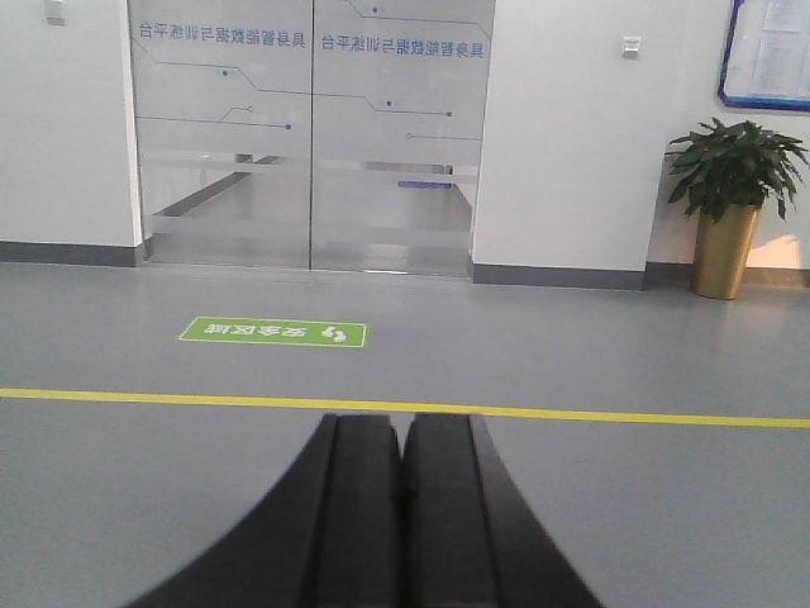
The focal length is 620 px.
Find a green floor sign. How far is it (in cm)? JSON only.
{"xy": [274, 333], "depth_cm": 259.3}
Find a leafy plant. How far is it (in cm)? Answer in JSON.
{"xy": [733, 165], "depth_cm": 310.7}
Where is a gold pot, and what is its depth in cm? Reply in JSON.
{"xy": [725, 250], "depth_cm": 332.7}
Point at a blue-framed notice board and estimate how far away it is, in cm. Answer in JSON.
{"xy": [768, 52], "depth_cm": 333.9}
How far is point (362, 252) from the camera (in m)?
3.43
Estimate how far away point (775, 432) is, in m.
2.02
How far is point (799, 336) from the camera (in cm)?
288.4
